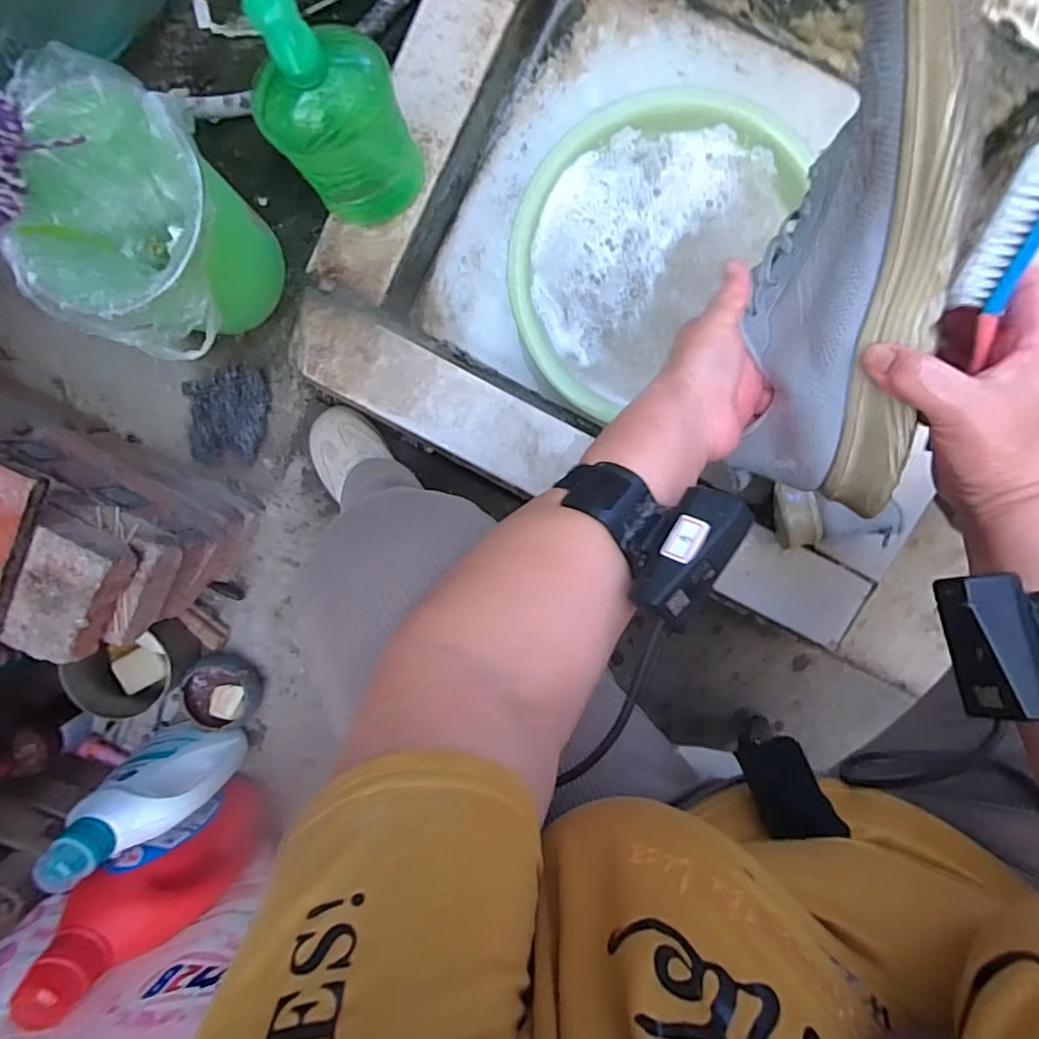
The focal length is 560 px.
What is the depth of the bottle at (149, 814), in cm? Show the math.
Opposite edges: (40, 890), (237, 726)
Real size ≈ 31.7 cm
Size in the image = √((237 - 40)² + (890 - 726)²) = 256 px
Depth = focal length · real size / size in the image = 560 · 31.7 / 256 = 69.3 cm
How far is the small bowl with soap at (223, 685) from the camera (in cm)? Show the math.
Opposite edges: (180, 690), (264, 690)
Real size ≈ 11.9 cm
Size in the image = 264 - 180 = 84 px
Depth = focal length · real size / size in the image = 560 · 11.9 / 84 = 79.3 cm
